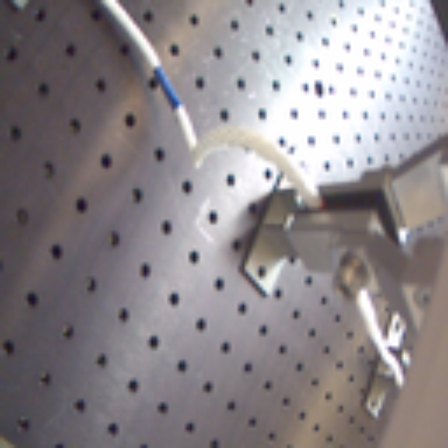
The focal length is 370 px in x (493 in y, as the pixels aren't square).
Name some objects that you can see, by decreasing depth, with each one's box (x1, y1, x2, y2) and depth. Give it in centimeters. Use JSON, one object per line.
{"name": "metal bracket", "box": [364, 315, 406, 420], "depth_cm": 35.7}
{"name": "metal bracket", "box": [245, 189, 298, 294], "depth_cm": 27.4}
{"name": "white cable", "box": [175, 105, 196, 150], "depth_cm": 21.9}
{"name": "white cable", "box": [102, 0, 161, 70], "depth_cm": 20.6}

